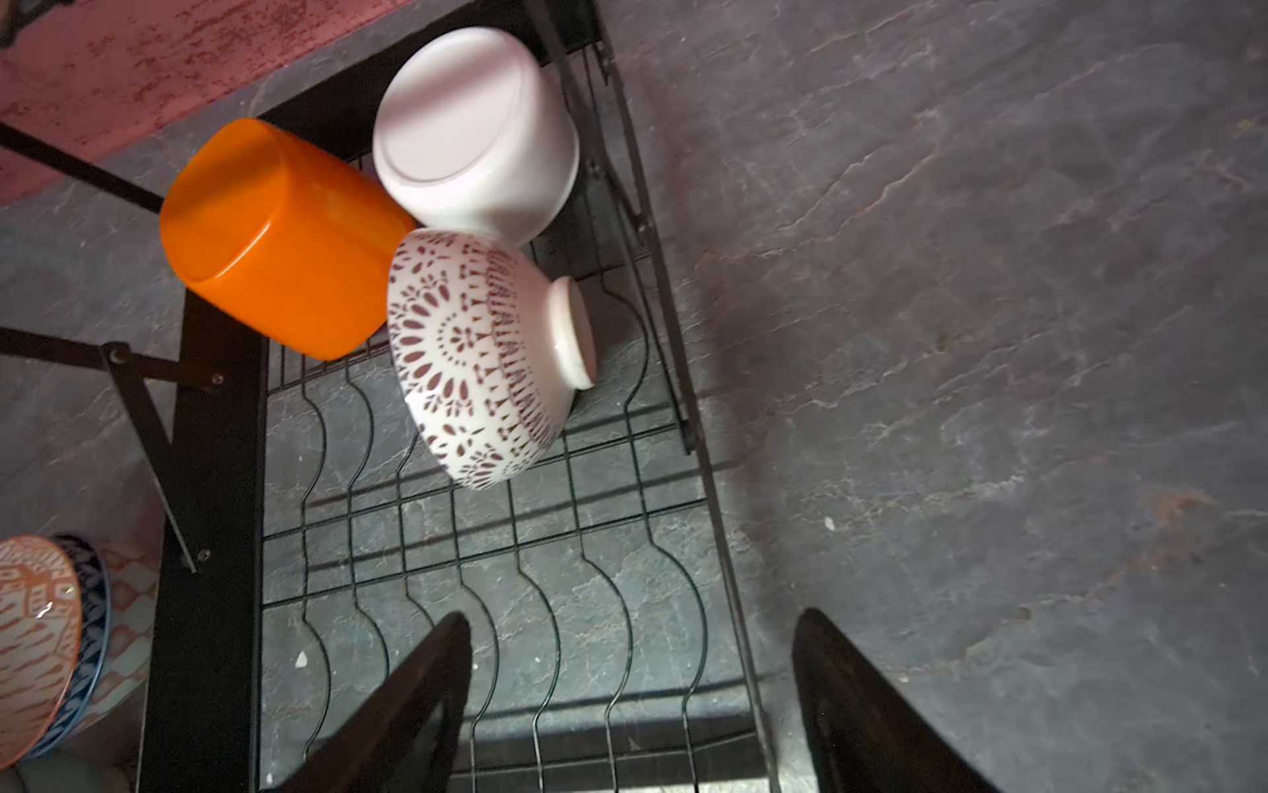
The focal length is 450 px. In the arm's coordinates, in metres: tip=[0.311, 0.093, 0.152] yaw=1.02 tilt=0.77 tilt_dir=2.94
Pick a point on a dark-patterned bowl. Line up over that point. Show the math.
Dark-patterned bowl: pixel (481, 357)
Going straight down, the gripper lands at: (712, 561)
Offset right in the picture ~ -0.064 m
Offset up in the picture ~ 0.075 m
Picture right, in the arm's axes = (cos(yaw), sin(yaw)) = (cos(1.02), sin(1.02)) = (0.523, 0.852)
Picture up, in the arm's axes = (-sin(yaw), cos(yaw)) = (-0.852, 0.523)
Move = offset right * picture right + offset up * picture up = -0.064 * (0.523, 0.852) + 0.075 * (-0.852, 0.523) = (-0.097, -0.015) m
New position = tip + move = (0.311, 0.093) + (-0.097, -0.015) = (0.214, 0.078) m
Length of the move = sqrt((-0.097)**2 + (-0.015)**2) = 0.098 m
Lined up to begin with (within 0.02 m)? 0.098 >= 0.02, so no
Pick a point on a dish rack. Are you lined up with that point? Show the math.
Dish rack: pixel (213, 481)
Going straight down, the gripper lands at: (712, 561)
Offset right in the picture ~ -0.277 m
Offset up in the picture ~ 0.041 m
Picture right, in the arm's axes = (cos(yaw), sin(yaw)) = (cos(1.02), sin(1.02)) = (0.523, 0.852)
Picture up, in the arm's axes = (-sin(yaw), cos(yaw)) = (-0.852, 0.523)
Move = offset right * picture right + offset up * picture up = -0.277 * (0.523, 0.852) + 0.041 * (-0.852, 0.523) = (-0.180, -0.215) m
New position = tip + move = (0.311, 0.093) + (-0.180, -0.215) = (0.131, -0.122) m
Length of the move = sqrt((-0.180)**2 + (-0.215)**2) = 0.280 m
Lined up (within 0.02 m)? 0.280 >= 0.02, so no
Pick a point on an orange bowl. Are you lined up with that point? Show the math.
Orange bowl: pixel (275, 240)
Going straight down, the gripper lands at: (712, 561)
Offset right in the picture ~ -0.189 m
Offset up in the picture ~ 0.145 m
Picture right, in the arm's axes = (cos(yaw), sin(yaw)) = (cos(1.02), sin(1.02)) = (0.523, 0.852)
Picture up, in the arm's axes = (-sin(yaw), cos(yaw)) = (-0.852, 0.523)
Move = offset right * picture right + offset up * picture up = -0.189 * (0.523, 0.852) + 0.145 * (-0.852, 0.523) = (-0.222, -0.085) m
New position = tip + move = (0.311, 0.093) + (-0.222, -0.085) = (0.089, 0.008) m
Length of the move = sqrt((-0.222)**2 + (-0.085)**2) = 0.238 m
Lined up (within 0.02 m)? 0.238 >= 0.02, so no
